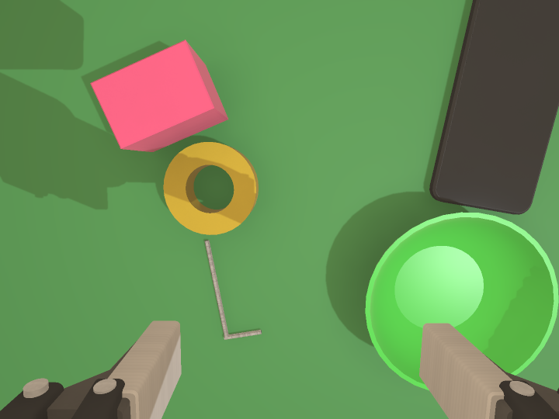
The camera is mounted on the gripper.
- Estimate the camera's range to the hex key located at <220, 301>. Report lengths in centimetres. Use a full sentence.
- The hex key located at <220, 301> lies at roughly 24.6 centimetres from the camera.
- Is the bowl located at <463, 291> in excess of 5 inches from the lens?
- Yes.
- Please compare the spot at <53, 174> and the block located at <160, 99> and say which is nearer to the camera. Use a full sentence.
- In the depth comparison of the spot at <53, 174> and the block located at <160, 99>, the closer one is the block located at <160, 99>.
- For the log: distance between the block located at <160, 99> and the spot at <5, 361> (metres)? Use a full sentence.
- The distance from the block located at <160, 99> to the spot at <5, 361> is 0.244 metres.
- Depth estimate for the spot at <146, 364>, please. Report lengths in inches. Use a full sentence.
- From where the picture was taken, the spot at <146, 364> is about 3.3 inches away.
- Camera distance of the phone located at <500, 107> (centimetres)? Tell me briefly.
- The depth of the phone located at <500, 107> is 21.9 centimetres.
